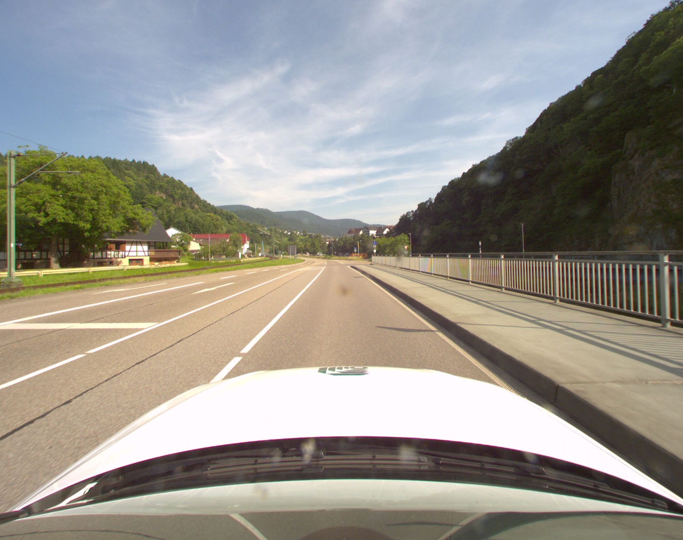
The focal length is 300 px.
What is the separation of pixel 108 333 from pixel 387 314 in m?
5.93

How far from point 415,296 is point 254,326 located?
16.1 feet

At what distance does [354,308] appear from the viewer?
27.7 ft

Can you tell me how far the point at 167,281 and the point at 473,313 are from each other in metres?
18.3

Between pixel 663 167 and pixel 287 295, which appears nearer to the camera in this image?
pixel 287 295

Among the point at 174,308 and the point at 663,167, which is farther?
the point at 663,167

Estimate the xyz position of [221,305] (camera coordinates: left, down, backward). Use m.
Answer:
(3.65, 1.05, -9.34)

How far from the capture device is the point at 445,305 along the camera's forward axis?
7.60 meters

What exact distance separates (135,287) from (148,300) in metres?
5.85

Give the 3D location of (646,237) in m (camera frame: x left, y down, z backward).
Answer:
(-51.24, -5.46, -51.31)

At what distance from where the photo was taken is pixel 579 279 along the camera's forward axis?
6.66m

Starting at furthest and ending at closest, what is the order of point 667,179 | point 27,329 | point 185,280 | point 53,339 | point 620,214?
1. point 620,214
2. point 667,179
3. point 185,280
4. point 27,329
5. point 53,339

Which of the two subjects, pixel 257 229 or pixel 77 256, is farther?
pixel 257 229

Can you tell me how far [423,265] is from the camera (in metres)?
18.5

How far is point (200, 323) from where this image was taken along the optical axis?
266 inches

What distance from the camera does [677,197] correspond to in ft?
161

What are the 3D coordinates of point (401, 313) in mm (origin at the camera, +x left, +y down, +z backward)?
(-1506, 1051, -7694)

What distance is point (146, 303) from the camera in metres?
9.89

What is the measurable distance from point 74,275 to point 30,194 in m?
10.4

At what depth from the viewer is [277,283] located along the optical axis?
16353 millimetres

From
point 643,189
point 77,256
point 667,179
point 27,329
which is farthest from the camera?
point 643,189

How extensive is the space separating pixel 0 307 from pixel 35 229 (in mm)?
30906

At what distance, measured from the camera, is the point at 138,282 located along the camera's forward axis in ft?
55.5
